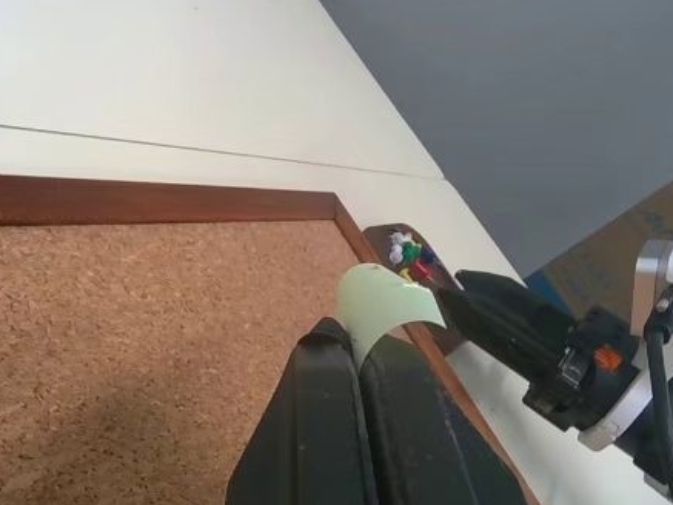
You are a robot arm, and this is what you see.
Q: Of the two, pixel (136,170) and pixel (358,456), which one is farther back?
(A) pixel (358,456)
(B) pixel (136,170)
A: B
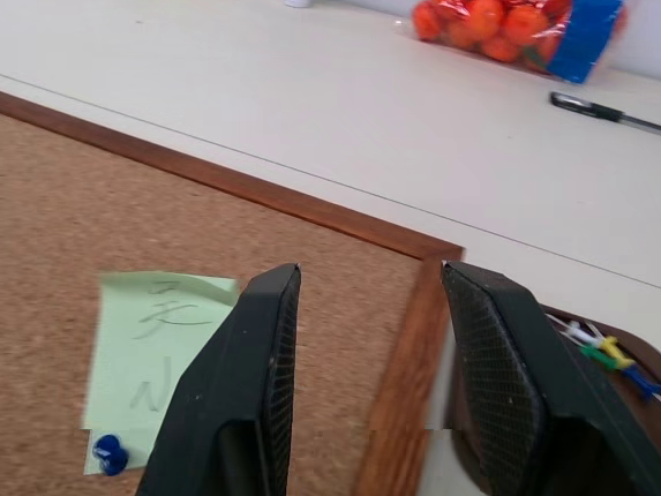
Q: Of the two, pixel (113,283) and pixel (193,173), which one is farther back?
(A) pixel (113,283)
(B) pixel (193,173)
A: B
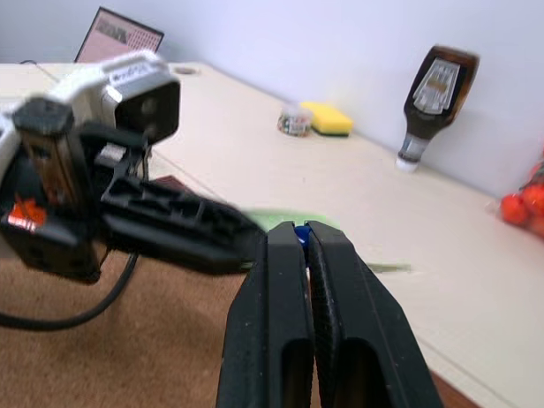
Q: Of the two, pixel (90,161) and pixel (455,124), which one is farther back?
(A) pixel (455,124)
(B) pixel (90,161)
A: A
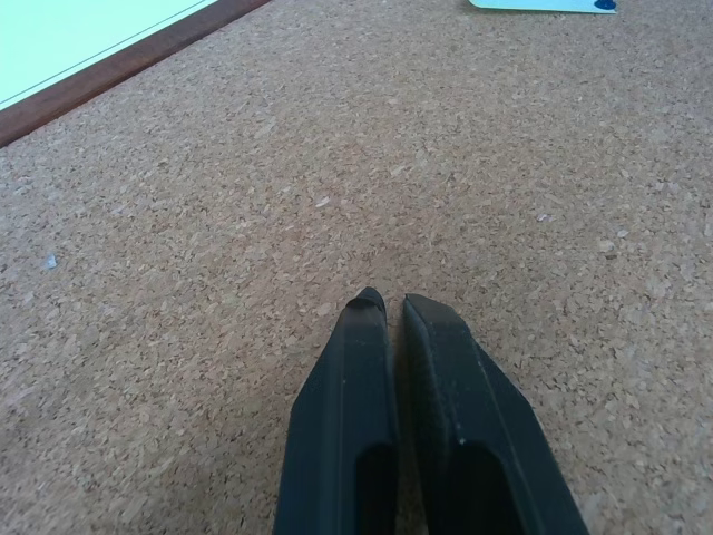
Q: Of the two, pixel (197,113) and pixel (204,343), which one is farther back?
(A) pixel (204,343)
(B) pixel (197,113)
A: B
